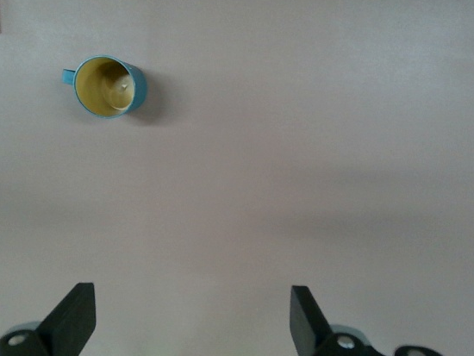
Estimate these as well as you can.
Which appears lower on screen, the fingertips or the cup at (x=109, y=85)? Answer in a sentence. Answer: In the 2D image, the fingertips appear lower than the cup at (x=109, y=85).
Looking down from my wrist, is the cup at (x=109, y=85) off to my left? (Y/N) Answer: Y.
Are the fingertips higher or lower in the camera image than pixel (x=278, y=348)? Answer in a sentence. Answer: In the camera image, the fingertips appear higher than pixel (x=278, y=348).
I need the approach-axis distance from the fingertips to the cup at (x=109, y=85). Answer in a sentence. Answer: For the fingertips to be even with the cup at (x=109, y=85), the arm must advance 38.5cm.
